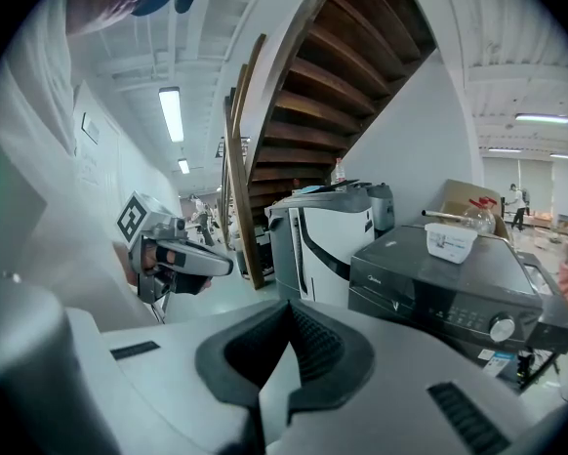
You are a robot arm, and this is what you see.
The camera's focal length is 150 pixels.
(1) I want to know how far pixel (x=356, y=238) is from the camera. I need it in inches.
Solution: 28.6
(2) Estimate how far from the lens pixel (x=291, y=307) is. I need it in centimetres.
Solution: 9.7
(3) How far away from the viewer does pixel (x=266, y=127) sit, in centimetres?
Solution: 106.7
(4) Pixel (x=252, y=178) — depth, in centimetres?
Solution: 154.5
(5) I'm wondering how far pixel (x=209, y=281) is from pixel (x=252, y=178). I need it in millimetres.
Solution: 1477
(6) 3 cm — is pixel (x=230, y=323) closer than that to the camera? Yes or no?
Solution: No
